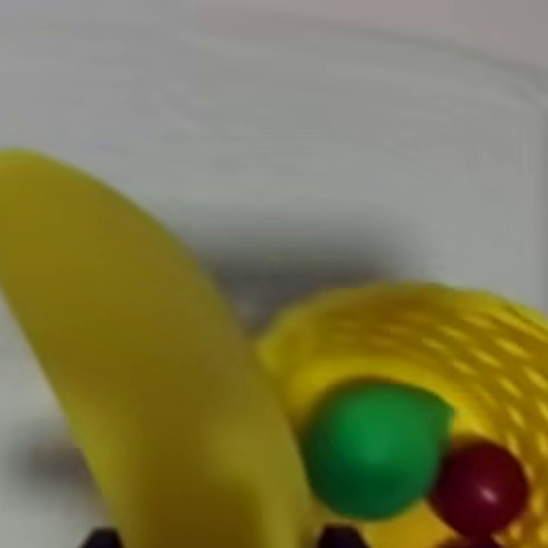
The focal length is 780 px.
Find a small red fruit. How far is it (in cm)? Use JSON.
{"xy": [479, 495], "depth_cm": 34.1}
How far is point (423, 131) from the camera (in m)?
0.399
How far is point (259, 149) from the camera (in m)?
0.387
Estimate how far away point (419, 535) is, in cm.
36.8
